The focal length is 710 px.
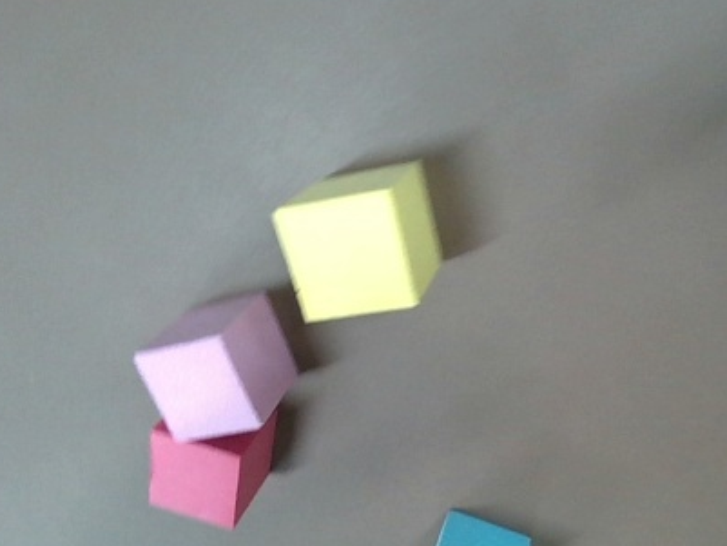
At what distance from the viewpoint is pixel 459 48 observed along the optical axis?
1.186 feet

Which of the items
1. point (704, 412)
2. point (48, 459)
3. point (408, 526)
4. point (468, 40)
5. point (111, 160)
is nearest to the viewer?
point (468, 40)

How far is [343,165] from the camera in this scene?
1.321 feet

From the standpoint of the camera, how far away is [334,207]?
0.343 meters

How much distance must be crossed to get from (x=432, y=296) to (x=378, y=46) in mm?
140

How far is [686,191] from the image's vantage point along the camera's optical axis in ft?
1.150

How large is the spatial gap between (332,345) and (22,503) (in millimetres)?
322

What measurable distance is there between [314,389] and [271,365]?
44 millimetres

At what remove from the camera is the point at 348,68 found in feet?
1.255

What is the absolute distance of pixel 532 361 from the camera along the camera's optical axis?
40.9cm

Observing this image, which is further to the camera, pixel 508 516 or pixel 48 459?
pixel 48 459

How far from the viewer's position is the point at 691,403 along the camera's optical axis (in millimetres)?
388

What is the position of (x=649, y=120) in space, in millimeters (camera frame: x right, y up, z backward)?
(143, 77, -345)

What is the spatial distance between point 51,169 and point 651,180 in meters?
0.354

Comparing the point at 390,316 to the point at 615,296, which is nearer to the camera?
the point at 615,296

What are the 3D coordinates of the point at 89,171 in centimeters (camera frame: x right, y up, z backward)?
(-16.4, 6.0, -45.2)

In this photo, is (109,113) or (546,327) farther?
(109,113)

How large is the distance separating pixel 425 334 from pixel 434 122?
0.412ft

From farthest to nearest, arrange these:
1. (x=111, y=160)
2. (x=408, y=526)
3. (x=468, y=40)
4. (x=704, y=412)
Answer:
(x=408, y=526) → (x=111, y=160) → (x=704, y=412) → (x=468, y=40)

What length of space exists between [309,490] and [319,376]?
95mm

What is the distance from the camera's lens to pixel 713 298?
0.364 meters

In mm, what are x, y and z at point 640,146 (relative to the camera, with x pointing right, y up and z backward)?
(141, 65, -350)

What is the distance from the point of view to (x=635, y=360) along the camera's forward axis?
0.390m
